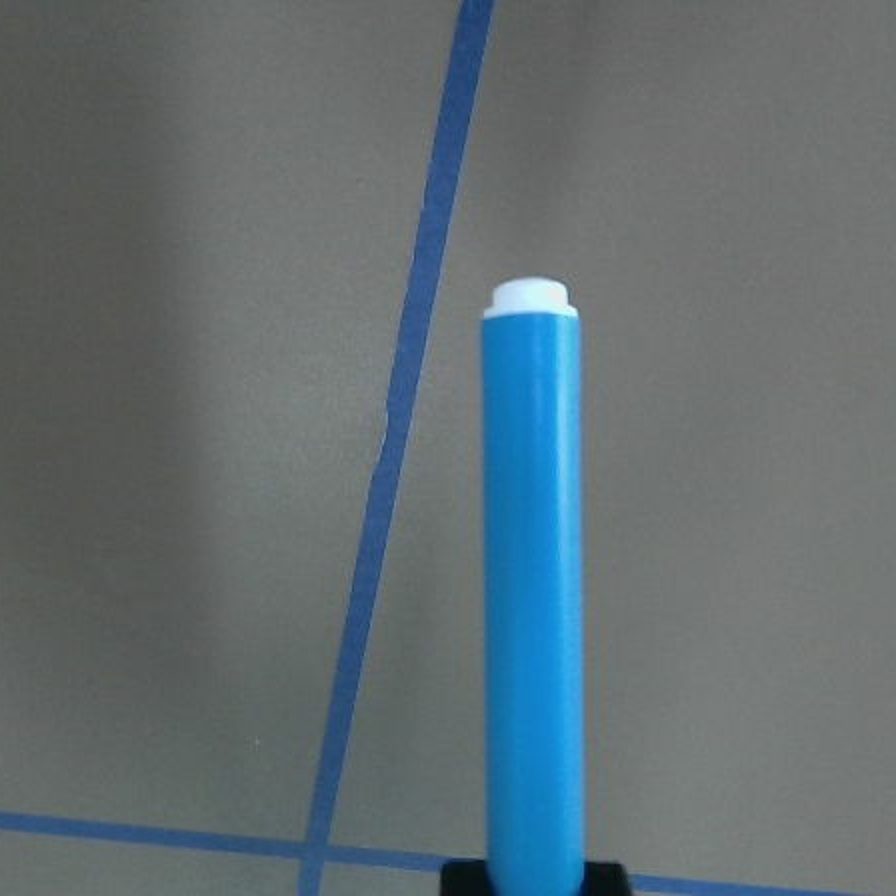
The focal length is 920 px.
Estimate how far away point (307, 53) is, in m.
0.279
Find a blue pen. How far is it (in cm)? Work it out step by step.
Location: (533, 599)
Edges: (485, 587), (581, 586)
Span in the image = √((581 − 485)² + (587 − 586)²) = 96 px
Actual span ≈ 1.3 cm
Depth = focal length × actual span / span in the image = 920 × 1.3 / 96 = 12.5 cm
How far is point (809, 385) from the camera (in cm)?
33.2
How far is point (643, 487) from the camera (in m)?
0.345
